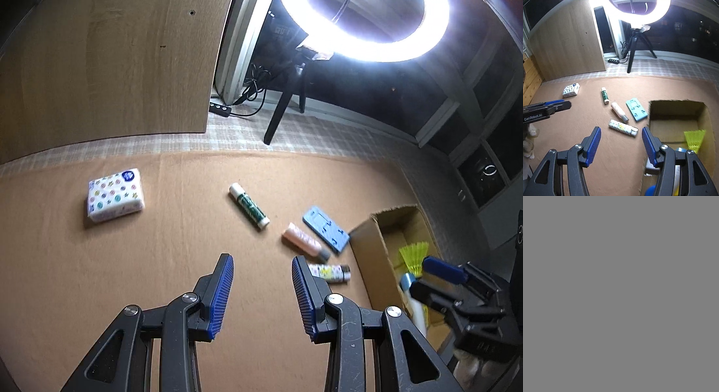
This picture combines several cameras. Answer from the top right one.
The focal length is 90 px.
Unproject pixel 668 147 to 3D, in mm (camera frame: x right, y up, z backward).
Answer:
(44, -45, -69)

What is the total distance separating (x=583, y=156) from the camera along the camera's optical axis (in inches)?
2.51

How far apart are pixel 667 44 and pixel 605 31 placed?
0.332 m

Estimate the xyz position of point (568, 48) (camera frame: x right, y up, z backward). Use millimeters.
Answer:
(-262, 253, -369)

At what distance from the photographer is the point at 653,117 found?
0.241 m

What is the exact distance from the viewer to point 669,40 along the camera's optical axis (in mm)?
373

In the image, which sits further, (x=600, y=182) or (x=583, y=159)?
(x=600, y=182)

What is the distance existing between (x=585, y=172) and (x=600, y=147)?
0.091 metres

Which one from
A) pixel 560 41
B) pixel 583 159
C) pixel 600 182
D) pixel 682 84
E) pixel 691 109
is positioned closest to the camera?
pixel 583 159

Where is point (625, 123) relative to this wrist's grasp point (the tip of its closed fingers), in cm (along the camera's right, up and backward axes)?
(1.2, -2.6, -12.7)

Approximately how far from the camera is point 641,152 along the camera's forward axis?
7.78 inches

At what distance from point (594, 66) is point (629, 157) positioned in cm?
40.5

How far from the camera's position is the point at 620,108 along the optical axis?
10.63 inches

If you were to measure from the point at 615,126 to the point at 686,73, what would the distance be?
376mm

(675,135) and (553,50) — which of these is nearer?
(675,135)

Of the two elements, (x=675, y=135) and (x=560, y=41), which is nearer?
(x=675, y=135)

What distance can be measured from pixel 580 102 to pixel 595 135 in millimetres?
278

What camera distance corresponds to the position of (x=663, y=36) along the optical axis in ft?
1.209

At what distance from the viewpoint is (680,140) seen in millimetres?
186

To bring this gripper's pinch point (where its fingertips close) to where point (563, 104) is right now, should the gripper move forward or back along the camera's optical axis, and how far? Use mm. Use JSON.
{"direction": "forward", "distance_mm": 37}

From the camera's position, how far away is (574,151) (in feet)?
0.207

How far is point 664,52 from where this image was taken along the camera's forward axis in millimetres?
426

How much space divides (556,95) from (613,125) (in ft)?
1.194

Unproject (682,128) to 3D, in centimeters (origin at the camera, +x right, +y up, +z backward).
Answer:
(16.6, -7.9, -20.3)

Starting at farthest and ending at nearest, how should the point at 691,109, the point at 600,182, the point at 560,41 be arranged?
1. the point at 560,41
2. the point at 691,109
3. the point at 600,182

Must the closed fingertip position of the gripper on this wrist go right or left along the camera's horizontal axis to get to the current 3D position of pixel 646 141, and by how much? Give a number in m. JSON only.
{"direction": "right", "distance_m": 0.027}

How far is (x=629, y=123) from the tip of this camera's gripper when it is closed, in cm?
13.0
